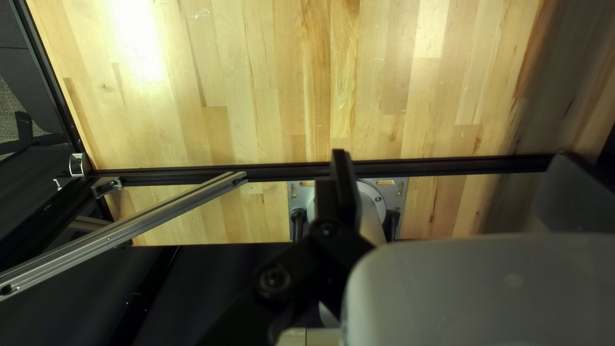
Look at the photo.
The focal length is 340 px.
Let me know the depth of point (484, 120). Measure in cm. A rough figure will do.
~48 centimeters
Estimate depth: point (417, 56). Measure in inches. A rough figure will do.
~17 inches
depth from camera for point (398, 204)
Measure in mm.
~548 millimeters
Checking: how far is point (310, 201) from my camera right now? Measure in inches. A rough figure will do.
~21 inches
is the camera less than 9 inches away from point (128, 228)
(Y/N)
N
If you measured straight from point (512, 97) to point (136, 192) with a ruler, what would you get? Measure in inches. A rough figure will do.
~22 inches
